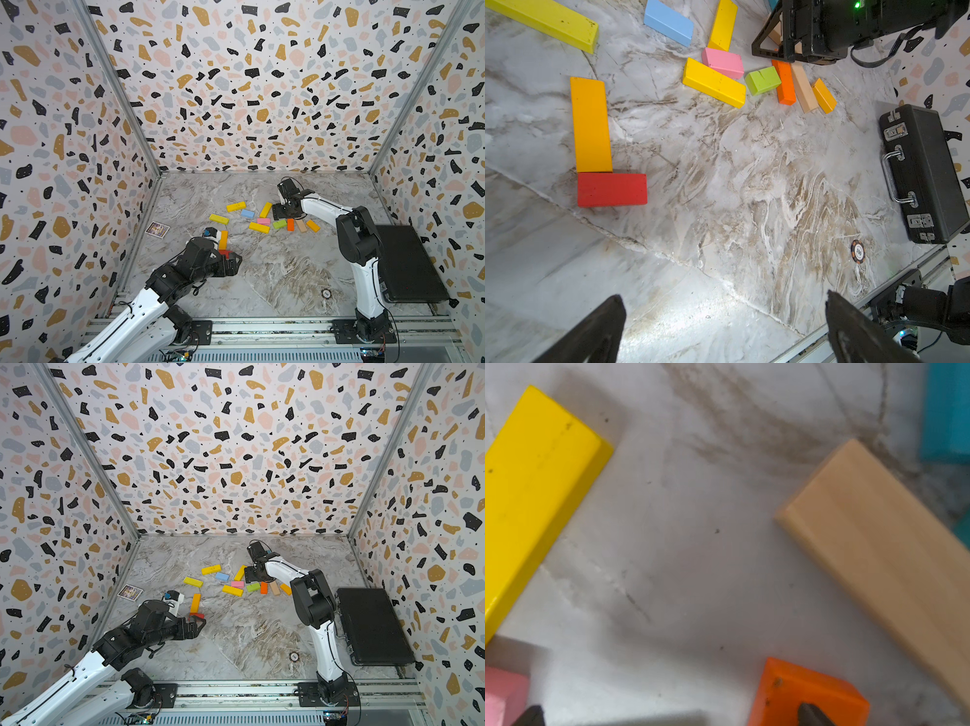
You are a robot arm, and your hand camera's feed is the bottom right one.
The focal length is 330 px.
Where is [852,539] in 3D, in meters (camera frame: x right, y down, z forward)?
(0.034, -0.001, 0.101)

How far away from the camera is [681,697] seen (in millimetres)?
116

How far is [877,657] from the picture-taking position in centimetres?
11.9

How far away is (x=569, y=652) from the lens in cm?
11.2

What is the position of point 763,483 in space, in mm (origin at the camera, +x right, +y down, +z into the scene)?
(11, -19, 113)

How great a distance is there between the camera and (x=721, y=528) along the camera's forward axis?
113 mm

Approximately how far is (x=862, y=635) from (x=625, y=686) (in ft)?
0.269

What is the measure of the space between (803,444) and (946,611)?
61 millimetres

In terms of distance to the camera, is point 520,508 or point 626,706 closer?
point 520,508

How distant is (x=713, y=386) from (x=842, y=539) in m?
0.061

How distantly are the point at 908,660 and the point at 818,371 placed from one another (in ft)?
0.304

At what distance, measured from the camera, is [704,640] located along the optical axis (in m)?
0.115

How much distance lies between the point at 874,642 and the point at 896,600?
2.1cm

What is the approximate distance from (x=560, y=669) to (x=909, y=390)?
14.7 cm

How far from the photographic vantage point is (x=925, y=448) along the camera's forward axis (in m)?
0.112

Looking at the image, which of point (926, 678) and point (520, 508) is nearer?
point (520, 508)

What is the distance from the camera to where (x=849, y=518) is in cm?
10.1

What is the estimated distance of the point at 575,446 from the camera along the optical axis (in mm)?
94

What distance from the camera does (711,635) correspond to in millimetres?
115

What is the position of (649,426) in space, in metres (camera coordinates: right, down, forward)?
(-0.027, -0.038, 0.109)
